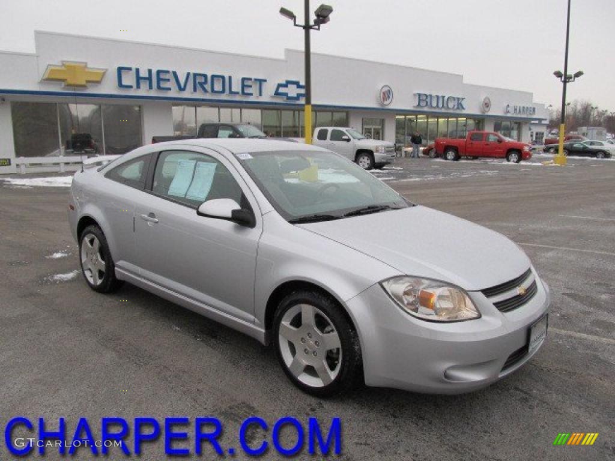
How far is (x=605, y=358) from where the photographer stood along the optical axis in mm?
3754

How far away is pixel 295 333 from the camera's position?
3188mm

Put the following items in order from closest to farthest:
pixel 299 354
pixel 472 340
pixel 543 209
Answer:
pixel 472 340, pixel 299 354, pixel 543 209

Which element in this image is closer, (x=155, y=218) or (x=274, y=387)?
(x=274, y=387)

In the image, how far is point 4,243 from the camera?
24.0ft

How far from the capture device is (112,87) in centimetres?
2161

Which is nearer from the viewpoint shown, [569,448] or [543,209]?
[569,448]

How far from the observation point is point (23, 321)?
4.36m

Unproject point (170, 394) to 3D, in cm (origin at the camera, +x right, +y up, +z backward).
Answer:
(-83, -100, -317)

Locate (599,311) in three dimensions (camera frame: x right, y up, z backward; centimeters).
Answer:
(264, -73, -474)

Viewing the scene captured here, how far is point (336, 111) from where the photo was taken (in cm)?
3133

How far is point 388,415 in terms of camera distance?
117 inches

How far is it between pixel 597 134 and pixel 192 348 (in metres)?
68.4

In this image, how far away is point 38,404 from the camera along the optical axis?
306 cm

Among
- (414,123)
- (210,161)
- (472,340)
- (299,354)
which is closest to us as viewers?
(472,340)

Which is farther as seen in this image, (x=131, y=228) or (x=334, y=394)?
(x=131, y=228)

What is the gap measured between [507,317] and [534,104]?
48.9 metres

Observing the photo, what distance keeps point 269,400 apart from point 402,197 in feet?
7.12

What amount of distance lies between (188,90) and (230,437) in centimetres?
2273

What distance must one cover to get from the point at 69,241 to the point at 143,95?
16447 mm

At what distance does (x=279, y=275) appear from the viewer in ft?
10.5

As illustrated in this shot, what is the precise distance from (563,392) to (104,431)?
273 cm

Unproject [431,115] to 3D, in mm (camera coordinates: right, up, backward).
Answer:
(8856, 8213, -37312)
